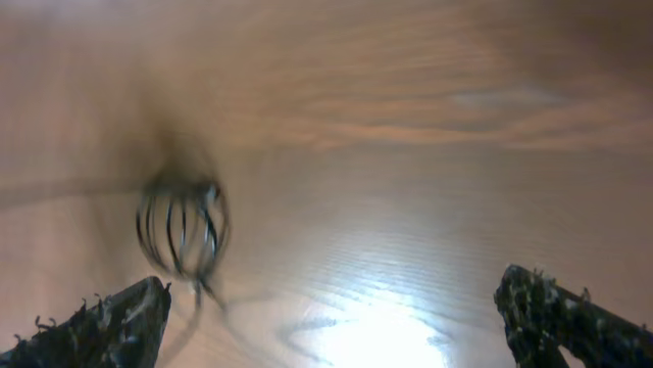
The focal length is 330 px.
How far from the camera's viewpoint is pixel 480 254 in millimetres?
300

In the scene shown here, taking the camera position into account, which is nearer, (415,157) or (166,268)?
(415,157)

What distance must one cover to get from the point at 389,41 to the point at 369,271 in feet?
0.784

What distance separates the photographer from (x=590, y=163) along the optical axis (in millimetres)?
265

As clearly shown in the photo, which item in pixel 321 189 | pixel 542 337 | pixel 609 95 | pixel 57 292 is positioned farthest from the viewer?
pixel 57 292

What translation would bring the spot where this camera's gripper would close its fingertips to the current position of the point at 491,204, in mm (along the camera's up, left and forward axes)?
(15, -151, 202)

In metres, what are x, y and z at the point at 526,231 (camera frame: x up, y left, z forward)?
(-0.042, -0.176, 0.284)

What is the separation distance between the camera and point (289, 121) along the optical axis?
1.287 feet

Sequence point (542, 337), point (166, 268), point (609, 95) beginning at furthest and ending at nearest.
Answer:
point (166, 268), point (609, 95), point (542, 337)

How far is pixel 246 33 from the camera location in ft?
1.392

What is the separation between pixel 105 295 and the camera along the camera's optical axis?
1.782 feet

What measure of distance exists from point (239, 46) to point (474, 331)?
41.9cm

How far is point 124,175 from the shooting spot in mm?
526

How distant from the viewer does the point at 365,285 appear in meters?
0.347

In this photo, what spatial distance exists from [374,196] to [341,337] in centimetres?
15.7

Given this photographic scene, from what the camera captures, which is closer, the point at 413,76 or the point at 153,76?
the point at 413,76

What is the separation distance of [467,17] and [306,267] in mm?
303

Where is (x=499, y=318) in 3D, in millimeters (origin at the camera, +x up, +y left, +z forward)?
(-121, -156, 292)

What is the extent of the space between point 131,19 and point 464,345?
64.3 centimetres

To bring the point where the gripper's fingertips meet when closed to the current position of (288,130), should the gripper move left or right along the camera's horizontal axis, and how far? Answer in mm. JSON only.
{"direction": "left", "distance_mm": 41}

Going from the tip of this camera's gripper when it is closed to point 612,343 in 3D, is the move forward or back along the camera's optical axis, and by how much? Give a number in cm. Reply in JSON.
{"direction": "back", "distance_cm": 3.7}

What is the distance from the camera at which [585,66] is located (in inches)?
10.55

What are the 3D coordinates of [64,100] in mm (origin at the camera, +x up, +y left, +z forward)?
(152, 481, 610)

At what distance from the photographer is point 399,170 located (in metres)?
0.334

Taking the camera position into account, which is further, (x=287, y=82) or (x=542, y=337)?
(x=287, y=82)

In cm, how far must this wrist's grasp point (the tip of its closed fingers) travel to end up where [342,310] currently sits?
28.3

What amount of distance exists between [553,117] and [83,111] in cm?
69.5
